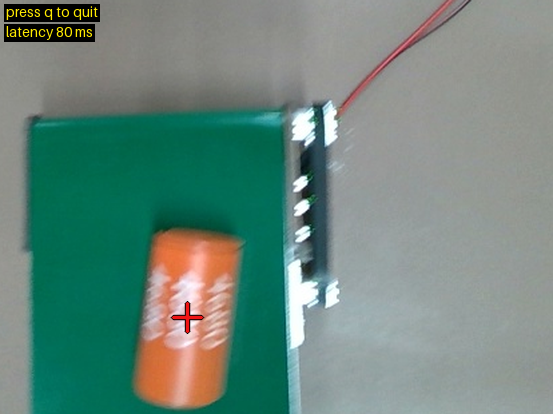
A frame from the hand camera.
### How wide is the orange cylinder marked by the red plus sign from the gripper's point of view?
roughly 0.049 metres

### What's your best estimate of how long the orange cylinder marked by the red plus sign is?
roughly 0.093 metres

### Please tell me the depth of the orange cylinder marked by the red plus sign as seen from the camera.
roughly 0.271 metres

